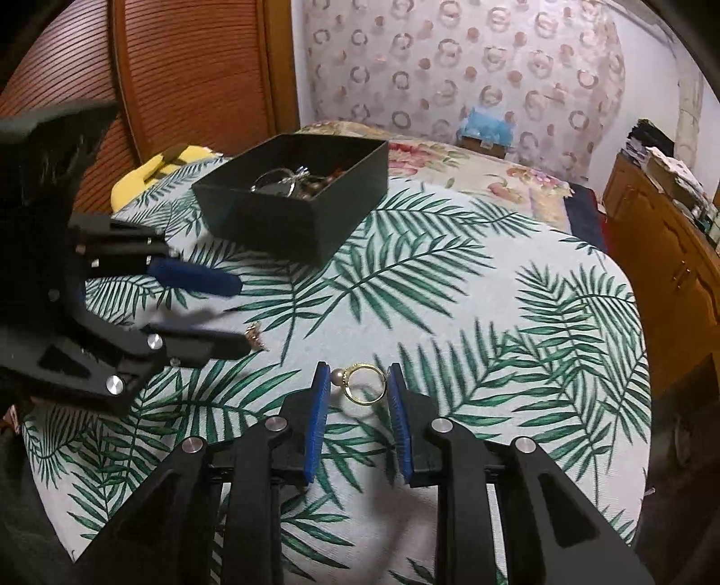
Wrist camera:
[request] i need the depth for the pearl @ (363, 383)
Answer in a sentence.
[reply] The camera depth at the pearl @ (363, 383) is 14.0 cm.
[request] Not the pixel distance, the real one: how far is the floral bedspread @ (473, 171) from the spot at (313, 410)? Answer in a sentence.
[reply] Taking depth into account, the floral bedspread @ (473, 171) and the spot at (313, 410) are 113.2 cm apart.
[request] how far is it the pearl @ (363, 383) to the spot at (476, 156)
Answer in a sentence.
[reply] Between the pearl @ (363, 383) and the spot at (476, 156), the distance is 127.2 cm.
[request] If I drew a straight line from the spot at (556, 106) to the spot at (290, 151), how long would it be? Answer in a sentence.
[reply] The segment joining the spot at (556, 106) and the spot at (290, 151) has a length of 194.7 cm.
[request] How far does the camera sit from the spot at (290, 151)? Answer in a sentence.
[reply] The spot at (290, 151) lies at roughly 26.2 cm from the camera.
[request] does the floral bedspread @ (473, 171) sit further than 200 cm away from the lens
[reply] Nope
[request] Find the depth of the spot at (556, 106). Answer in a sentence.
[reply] The camera depth at the spot at (556, 106) is 109.7 cm.
